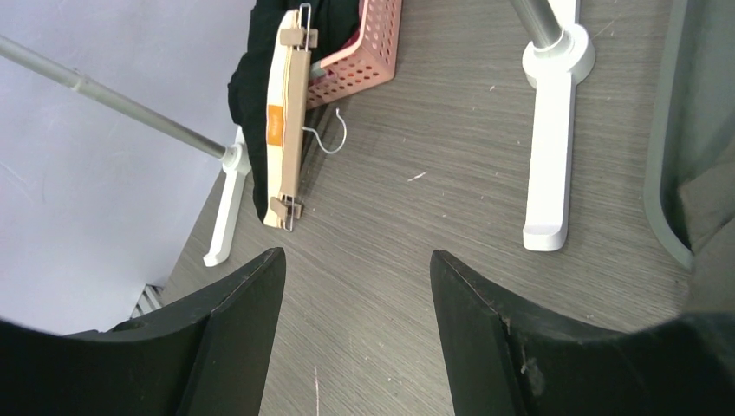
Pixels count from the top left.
Input: How far forward of the tool tip is the pink basket at (355, 68), along the tool axis?
A. 1855 mm
B. 626 mm
C. 364 mm
D. 1078 mm
Output: C. 364 mm
